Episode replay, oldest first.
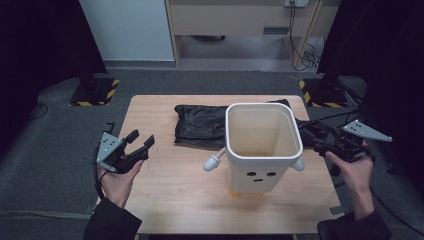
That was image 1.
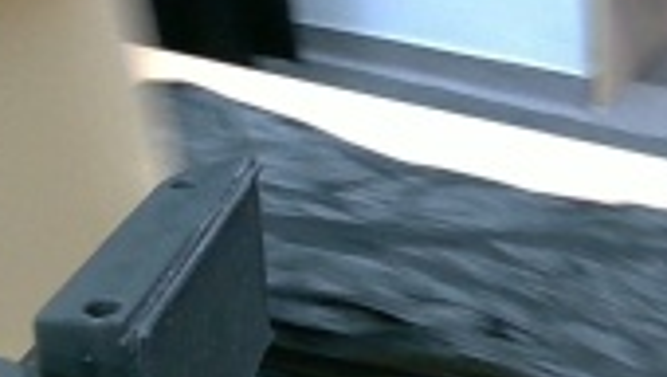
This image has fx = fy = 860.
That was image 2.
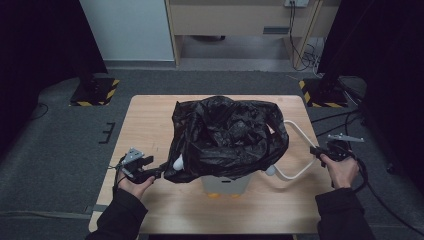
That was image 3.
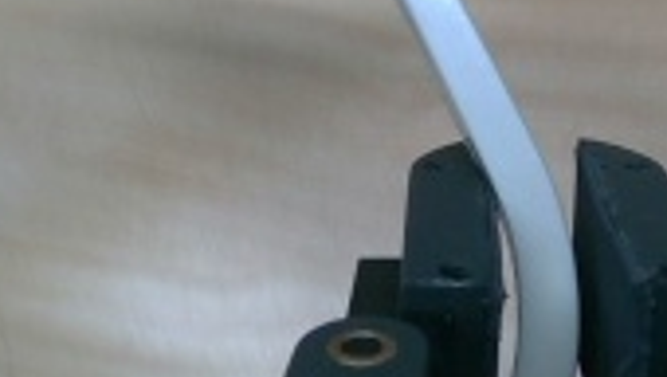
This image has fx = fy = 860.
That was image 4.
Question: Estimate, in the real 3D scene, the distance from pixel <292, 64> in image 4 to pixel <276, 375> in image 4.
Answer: I get 7.5 cm.

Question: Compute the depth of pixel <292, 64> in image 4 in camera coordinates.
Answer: 20.9 cm.

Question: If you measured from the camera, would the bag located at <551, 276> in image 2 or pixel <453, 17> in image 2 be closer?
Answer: The bag located at <551, 276> in image 2 sits closer.

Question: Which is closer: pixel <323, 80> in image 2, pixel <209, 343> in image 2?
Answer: Pixel <209, 343> in image 2 is the nearer one.

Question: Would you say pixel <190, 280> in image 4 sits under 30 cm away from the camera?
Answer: Yes

